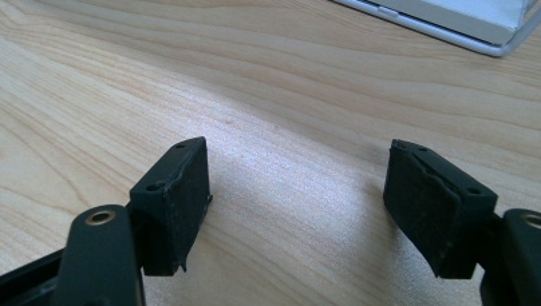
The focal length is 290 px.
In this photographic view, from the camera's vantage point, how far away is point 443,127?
0.394 feet

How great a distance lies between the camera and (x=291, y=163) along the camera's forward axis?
112 mm

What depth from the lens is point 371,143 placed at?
0.117m

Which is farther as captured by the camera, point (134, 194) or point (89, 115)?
point (89, 115)

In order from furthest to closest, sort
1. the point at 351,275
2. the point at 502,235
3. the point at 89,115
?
1. the point at 89,115
2. the point at 351,275
3. the point at 502,235

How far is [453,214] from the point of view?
0.064m

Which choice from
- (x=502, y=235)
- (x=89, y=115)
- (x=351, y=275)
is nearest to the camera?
(x=502, y=235)

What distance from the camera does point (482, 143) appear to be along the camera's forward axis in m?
0.116

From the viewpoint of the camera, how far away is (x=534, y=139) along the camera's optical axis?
0.384 ft

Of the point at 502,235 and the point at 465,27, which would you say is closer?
the point at 502,235

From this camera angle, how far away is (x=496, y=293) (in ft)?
0.202

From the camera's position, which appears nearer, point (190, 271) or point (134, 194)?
point (134, 194)

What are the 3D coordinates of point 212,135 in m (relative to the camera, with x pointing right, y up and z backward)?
(-0.024, 0.007, -0.118)

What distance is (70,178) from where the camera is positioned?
0.110 meters

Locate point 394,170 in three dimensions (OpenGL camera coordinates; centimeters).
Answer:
(3.8, -0.5, -8.8)

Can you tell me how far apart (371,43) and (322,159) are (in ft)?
0.235

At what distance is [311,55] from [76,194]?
115 millimetres

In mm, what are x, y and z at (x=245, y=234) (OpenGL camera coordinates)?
(-8, -28, -100)

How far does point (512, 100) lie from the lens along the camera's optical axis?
0.127 m

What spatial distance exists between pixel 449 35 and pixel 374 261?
116 millimetres

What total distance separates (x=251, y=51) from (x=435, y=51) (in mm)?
91

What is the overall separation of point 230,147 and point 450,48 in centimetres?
11.9

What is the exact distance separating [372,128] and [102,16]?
149 mm
